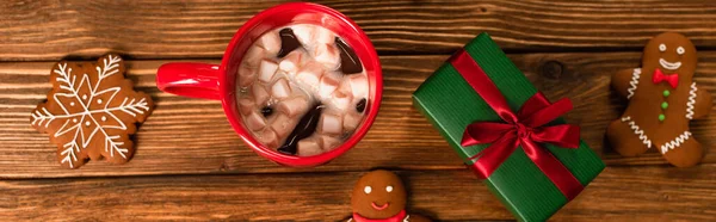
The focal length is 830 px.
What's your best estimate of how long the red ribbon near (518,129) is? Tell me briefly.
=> Approximately 125 mm.
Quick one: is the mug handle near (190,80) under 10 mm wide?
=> no
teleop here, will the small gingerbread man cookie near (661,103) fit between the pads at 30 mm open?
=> no
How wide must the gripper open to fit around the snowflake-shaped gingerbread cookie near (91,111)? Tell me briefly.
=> It measures about 80 mm.
